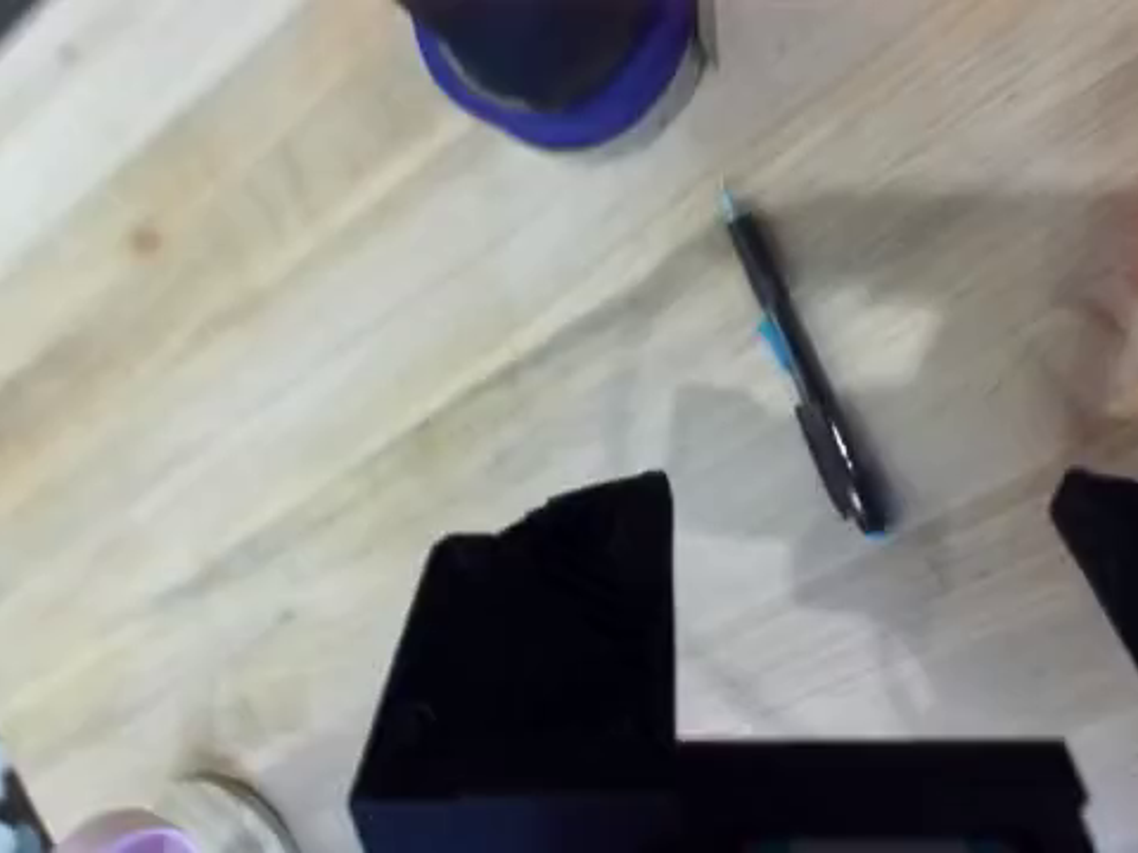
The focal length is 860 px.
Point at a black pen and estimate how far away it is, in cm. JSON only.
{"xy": [852, 484], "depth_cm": 31.8}
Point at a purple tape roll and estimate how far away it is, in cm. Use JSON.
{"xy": [605, 117], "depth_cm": 29.5}
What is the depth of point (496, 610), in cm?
14.3
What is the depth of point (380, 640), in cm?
39.4
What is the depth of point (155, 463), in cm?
42.0
